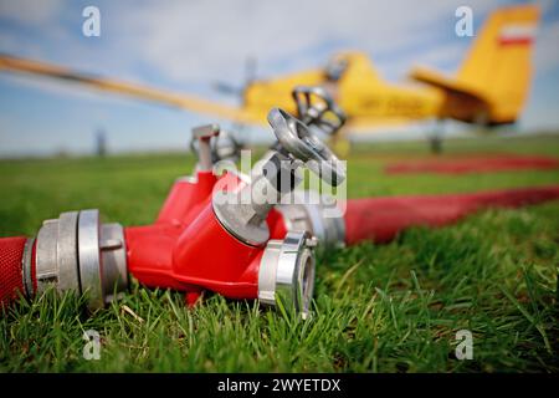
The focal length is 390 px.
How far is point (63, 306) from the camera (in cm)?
49.5
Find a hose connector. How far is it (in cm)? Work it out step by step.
Pixel: (81, 256)
Edge pixels: (37, 236), (127, 279)
Size in pixels = √((127 - 37)² + (279 - 236)²) = 100 px
Actual size ≈ 12.6 cm
Distance from the camera = focal length × actual size / size in pixels = 390 × 12.6 / 100 = 49.1 cm
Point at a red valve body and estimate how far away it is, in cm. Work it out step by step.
Pixel: (194, 245)
Edge pixels: (127, 228), (257, 275)
Size in pixels = √((257 - 127)² + (275 - 228)²) = 138 px
Actual size ≈ 18.3 cm
Distance from the camera = focal length × actual size / size in pixels = 390 × 18.3 / 138 = 51.7 cm
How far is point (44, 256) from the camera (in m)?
0.496
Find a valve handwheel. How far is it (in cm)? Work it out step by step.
Pixel: (306, 147)
Edge pixels: (270, 112), (342, 182)
Size in pixels = √((342 - 270)² + (182 - 112)²) = 100 px
Actual size ≈ 11.1 cm
Distance from the camera = focal length × actual size / size in pixels = 390 × 11.1 / 100 = 43.3 cm
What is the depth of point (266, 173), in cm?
46.8
